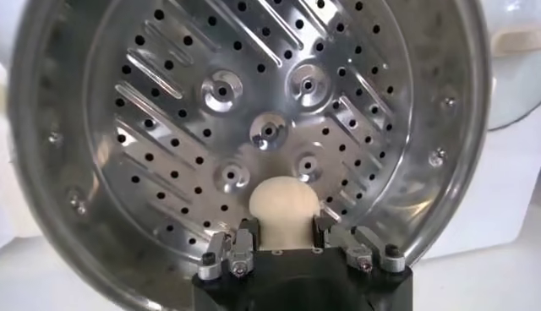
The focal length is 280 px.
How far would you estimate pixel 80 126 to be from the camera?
0.189 metres

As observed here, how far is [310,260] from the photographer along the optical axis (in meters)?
0.156

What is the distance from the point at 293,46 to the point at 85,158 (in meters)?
0.176

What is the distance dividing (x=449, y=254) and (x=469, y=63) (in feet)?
1.648

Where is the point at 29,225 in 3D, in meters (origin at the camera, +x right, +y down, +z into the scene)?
(-0.325, 0.086, 0.367)

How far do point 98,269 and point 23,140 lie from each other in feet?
0.294

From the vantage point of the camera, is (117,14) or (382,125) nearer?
(117,14)

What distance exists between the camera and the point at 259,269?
0.494 feet

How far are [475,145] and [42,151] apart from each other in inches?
11.35

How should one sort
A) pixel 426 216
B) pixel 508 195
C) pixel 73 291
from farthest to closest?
1. pixel 508 195
2. pixel 73 291
3. pixel 426 216

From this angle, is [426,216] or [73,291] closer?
[426,216]

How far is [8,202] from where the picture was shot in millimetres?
350

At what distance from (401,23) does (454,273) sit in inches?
19.61

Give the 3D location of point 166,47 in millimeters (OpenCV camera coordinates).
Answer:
(-77, -82, 202)

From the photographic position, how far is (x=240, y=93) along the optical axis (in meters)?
0.226

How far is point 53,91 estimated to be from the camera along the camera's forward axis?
160mm

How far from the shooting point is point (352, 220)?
0.964 feet

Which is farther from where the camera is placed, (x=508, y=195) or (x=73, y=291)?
(x=508, y=195)

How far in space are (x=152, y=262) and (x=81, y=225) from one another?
0.280ft

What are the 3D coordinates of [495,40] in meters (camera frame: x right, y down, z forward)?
(0.313, -0.169, 0.387)

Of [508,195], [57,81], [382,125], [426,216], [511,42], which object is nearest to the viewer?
[57,81]

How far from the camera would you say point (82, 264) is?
171 mm

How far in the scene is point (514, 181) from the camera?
1.737 ft
